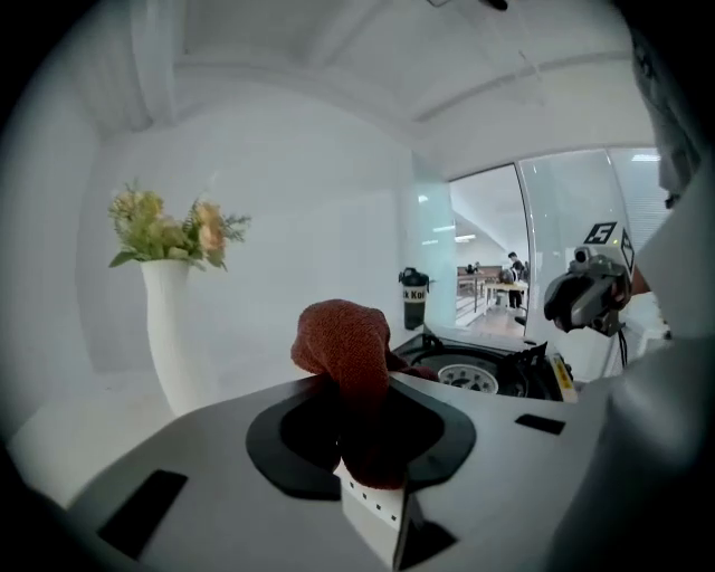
1. How far is it from the spot at pixel 439,282 over to the cloth at 342,342? Give it in cm. Return JSON.
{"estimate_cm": 192}
2. Is the cloth at 342,342 or the spot at pixel 384,210 the nearer one? Return JSON.
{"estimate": "cloth at 342,342"}
3. Camera-wise, the spot at pixel 410,170 or the spot at pixel 373,230, which is closer? Return JSON.
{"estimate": "spot at pixel 373,230"}
4. What is the distance between the camera and the spot at pixel 439,282? Give it in cm. Return JSON.
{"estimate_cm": 176}
5. What is the distance between the spot at pixel 428,225 and the spot at pixel 373,230, measured point to point? Give it in cm. Return JSON.
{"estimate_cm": 77}
